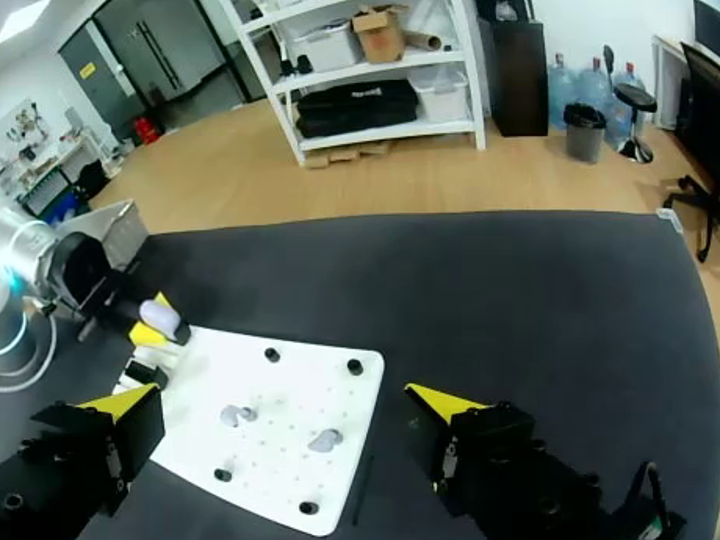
The camera's distance to point column 207, row 105 is greater than its distance to the table at column 500, row 310 by three hundred nineteen centimetres.
Of point column 77, row 52 and point column 343, row 342, the one sitting further away is point column 77, row 52.
The range from the camera to point column 172, row 11 is two hundred forty-four centimetres.
Looking through the camera, point column 138, row 398 is about eight centimetres away.
The distance of the table at column 500, row 310 from point column 207, row 105 is about four hundred thirty-one centimetres.
The depth of point column 165, row 90 is three hundred twenty-three centimetres.
The depth at point column 111, row 193 is two hundred ninety-two centimetres.
Measured in 3D, the distance from point column 77, row 52 to point column 111, row 193 is two hundred twenty-three centimetres.
